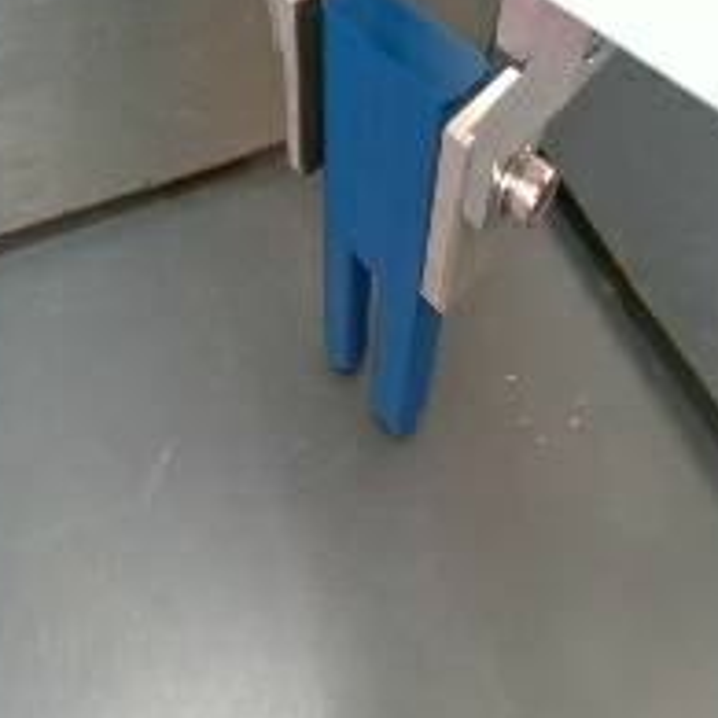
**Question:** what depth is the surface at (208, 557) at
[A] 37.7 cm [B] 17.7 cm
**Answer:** B

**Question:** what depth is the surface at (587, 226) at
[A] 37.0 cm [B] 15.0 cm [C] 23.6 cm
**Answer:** C

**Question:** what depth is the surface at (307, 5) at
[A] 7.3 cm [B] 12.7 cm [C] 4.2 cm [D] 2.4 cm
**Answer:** B

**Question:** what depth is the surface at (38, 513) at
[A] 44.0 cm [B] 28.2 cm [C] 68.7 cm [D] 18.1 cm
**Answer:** D

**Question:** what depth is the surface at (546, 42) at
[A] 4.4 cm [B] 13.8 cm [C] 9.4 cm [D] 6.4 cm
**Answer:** C

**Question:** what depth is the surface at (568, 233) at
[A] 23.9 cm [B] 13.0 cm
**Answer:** A

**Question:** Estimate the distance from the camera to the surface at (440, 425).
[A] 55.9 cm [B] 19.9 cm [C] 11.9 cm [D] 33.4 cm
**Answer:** B

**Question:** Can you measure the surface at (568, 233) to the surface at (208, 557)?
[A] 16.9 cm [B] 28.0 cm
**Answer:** A

